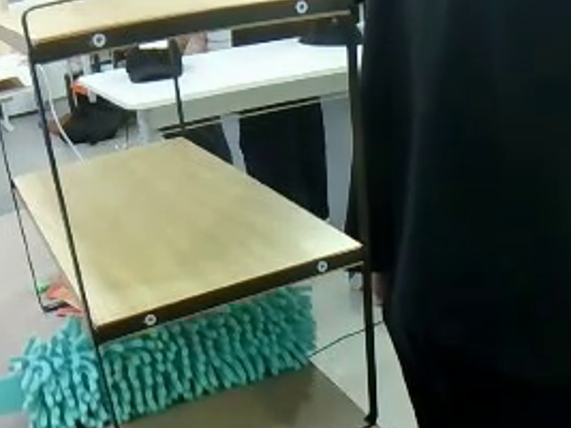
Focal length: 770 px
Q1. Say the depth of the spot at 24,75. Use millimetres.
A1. 2352

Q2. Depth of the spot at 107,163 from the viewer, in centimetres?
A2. 82.4

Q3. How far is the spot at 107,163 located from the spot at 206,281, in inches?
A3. 13.6

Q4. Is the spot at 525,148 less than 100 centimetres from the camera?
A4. yes

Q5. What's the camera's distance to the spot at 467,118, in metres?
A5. 0.622

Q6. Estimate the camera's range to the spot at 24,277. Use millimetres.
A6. 977

